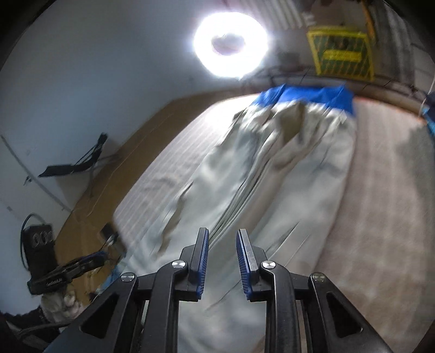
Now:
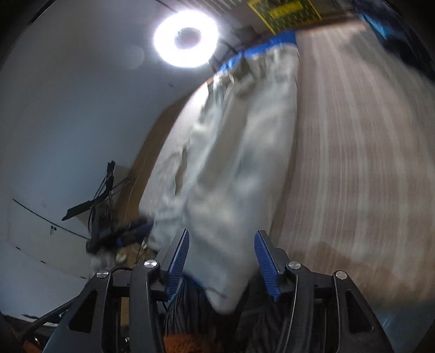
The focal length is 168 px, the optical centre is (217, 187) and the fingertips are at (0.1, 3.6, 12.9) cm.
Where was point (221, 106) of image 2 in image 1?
[247, 164]
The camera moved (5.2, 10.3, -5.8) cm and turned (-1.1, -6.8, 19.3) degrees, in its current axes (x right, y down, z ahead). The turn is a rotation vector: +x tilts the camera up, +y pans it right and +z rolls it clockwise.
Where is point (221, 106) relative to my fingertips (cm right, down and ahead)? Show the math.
Match in image 1: (247, 164)
Lens distortion: too large to triangulate
Depth: about 30.0 cm
Right of the camera: about 0.8 cm
Down from the camera: about -15.8 cm
From the fingertips = (right, down, depth) - fingertips = (0.8, -15.8, 30.0) - (0.1, 3.6, 12.9) = (0.7, -19.4, 17.1) cm
Would closing now pinch that exact spot? no
